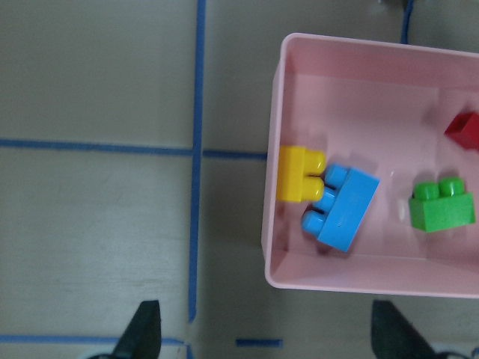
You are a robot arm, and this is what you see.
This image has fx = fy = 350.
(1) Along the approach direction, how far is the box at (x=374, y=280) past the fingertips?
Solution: about 19 centimetres
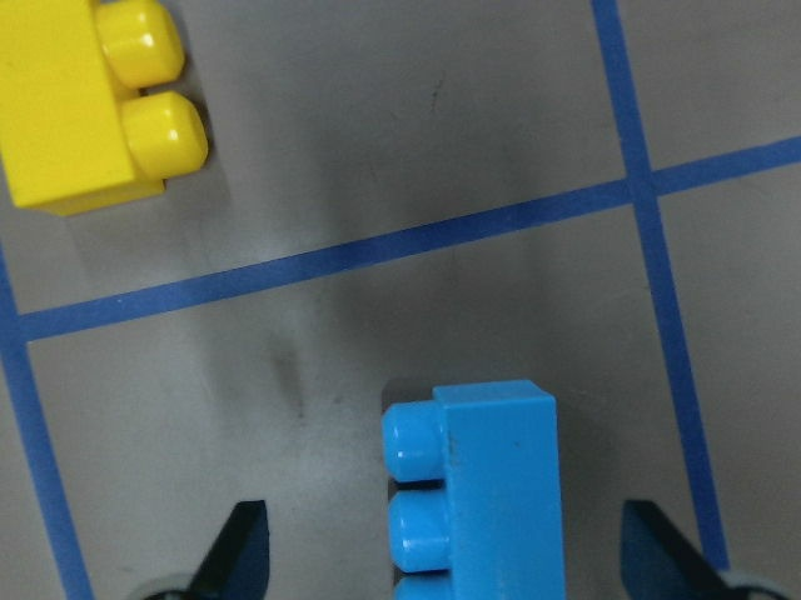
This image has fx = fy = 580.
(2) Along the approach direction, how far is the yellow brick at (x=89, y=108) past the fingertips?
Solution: about 3 centimetres
